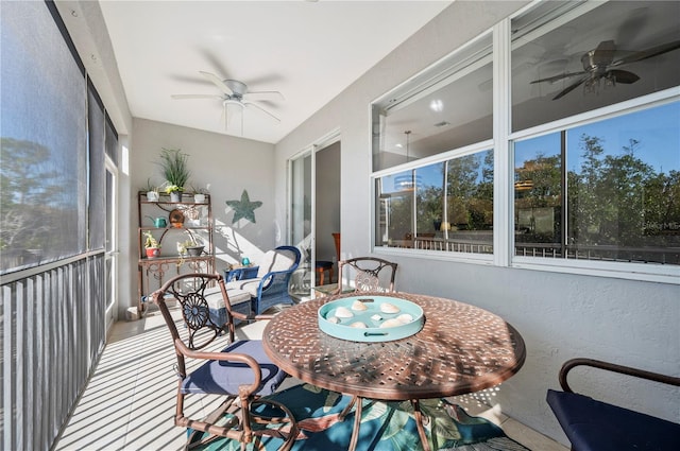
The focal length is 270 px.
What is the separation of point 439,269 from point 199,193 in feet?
14.1

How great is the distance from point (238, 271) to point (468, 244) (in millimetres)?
3369

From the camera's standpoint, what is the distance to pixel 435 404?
1.95 metres

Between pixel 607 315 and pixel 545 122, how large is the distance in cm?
119

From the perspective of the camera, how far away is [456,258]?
219 cm

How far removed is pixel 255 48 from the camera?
2672 millimetres

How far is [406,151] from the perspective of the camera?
2762mm

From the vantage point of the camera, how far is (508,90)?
1856 mm

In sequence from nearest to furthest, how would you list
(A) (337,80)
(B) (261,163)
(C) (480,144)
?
(C) (480,144) → (A) (337,80) → (B) (261,163)

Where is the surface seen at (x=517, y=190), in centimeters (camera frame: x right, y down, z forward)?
(123, -24, 186)

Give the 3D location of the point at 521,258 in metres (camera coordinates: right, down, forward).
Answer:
(1.22, 0.22, 1.81)

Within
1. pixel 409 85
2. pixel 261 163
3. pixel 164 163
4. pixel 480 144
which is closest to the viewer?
pixel 480 144

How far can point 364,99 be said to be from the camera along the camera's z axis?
124 inches

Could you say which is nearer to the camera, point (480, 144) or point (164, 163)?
point (480, 144)

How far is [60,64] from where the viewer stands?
169cm

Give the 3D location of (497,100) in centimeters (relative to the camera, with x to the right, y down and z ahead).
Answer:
(112, -89, 191)

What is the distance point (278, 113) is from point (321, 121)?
0.70 meters

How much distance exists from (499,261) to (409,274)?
87cm

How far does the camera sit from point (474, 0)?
6.55 feet

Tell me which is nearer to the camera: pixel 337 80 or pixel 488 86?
pixel 488 86

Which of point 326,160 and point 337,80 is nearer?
point 337,80

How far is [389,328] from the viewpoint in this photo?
118cm

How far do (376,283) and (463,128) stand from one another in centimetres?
164
